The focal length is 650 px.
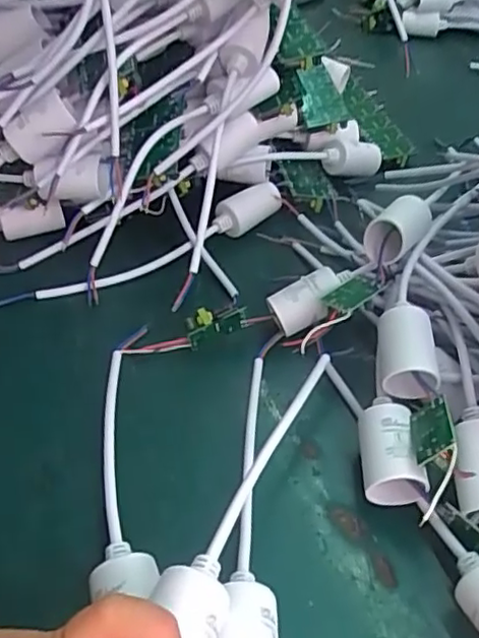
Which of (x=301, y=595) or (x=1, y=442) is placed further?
(x=1, y=442)

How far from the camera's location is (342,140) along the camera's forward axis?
503 mm

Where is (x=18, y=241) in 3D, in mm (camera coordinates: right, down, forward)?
(-157, -55, 471)

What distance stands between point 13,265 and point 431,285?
0.278 meters

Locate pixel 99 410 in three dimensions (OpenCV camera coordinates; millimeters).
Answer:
(-76, 51, 356)

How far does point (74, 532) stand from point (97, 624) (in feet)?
0.355

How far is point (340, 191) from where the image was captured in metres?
0.497

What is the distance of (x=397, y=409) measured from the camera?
1.025ft

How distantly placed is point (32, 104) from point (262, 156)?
0.518 ft

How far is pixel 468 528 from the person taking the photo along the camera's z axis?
0.279 metres

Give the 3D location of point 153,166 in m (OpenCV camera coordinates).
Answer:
(-0.055, -0.097, 0.418)

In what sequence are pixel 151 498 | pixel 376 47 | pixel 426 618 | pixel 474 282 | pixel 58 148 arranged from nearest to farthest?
1. pixel 426 618
2. pixel 151 498
3. pixel 474 282
4. pixel 58 148
5. pixel 376 47

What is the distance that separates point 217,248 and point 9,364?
0.163 metres

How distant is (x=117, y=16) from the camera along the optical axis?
1.376 feet

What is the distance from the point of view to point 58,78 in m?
0.417

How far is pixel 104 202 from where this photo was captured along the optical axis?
0.450m

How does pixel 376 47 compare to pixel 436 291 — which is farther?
pixel 376 47

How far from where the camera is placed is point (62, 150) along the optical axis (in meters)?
0.418

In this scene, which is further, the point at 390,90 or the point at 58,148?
the point at 390,90

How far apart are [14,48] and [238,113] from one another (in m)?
0.158

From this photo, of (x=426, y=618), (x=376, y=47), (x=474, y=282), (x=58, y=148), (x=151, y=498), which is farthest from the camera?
(x=376, y=47)

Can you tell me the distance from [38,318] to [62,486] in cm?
13.3

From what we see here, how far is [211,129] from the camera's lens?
0.419m
